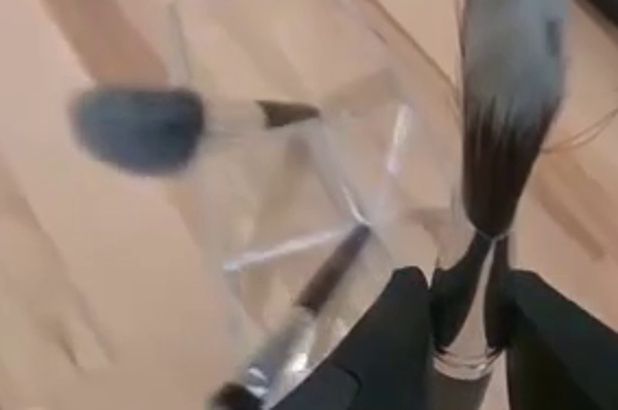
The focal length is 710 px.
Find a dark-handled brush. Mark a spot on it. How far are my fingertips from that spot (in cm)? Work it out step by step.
Where the fingertips would meet: pixel (468, 294), depth ≈ 10.9 cm
Dark-handled brush: pixel (143, 127), depth ≈ 15.1 cm
Forward = object depth − fingertip depth = 15.1 − 10.9 = 4.2 cm
Right of the fingertips ≈ -6.5 cm
Down from the fingertips ≈ -2.8 cm
Total distance = √(forward² + right² + down²) = √(4.2² + (-6.5)² + (-2.8)²) = 8.2 cm
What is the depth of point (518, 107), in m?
0.094
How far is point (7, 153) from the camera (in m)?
0.270
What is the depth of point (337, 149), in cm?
29.3
